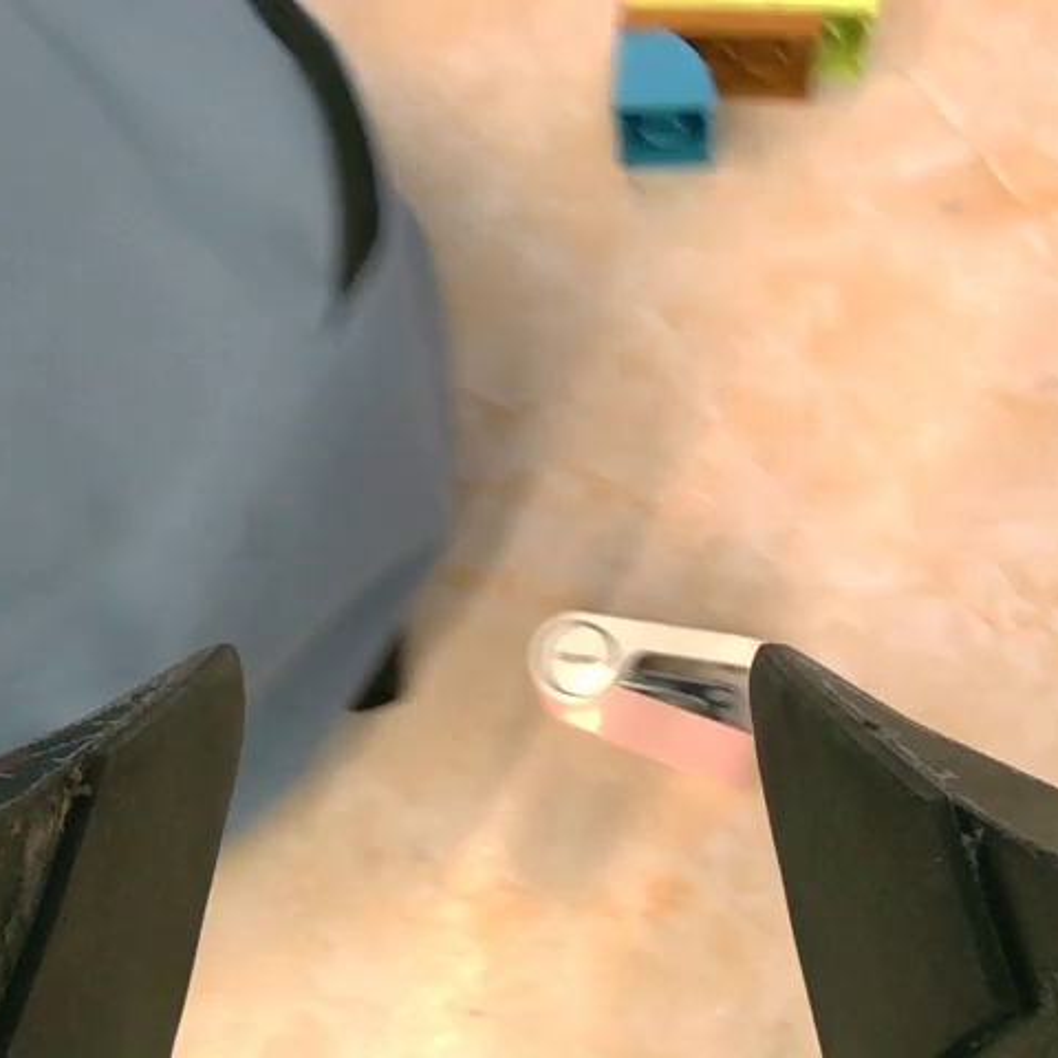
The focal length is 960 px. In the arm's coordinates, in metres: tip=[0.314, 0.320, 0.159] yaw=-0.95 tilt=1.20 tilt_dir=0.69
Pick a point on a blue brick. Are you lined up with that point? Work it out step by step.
Blue brick: pixel (664, 100)
Going straight down, the gripper lands at: (588, 753)
Error right in the image ~ 0.032 m
Error up in the image ~ 0.193 m
Image right, in the arm's axes = (cos(yaw), sin(yaw)) = (cos(-0.95), sin(-0.95)) = (0.582, -0.813)
Image up, in the arm's axes = (-sin(yaw), cos(yaw)) = (0.813, 0.582)
Move = error right * image right + error up * image up = 0.032 * (0.582, -0.813) + 0.193 * (0.813, 0.582) = (0.176, 0.086) m
New position = tip + move = (0.314, 0.320) + (0.176, 0.086) = (0.490, 0.406) m
Distance to move = sqrt(0.176**2 + 0.086**2) = 0.196 m
Lined up (within 0.02 m)? 0.196 >= 0.02, so no
